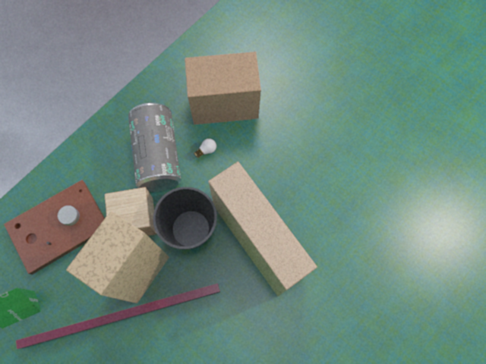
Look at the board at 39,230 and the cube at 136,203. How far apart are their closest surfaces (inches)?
0.4
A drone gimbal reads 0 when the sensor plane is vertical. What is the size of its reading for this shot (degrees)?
72
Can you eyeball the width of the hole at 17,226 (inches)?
0.4
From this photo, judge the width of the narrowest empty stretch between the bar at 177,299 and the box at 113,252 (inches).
0.2
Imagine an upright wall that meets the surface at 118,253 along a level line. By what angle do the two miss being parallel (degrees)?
90
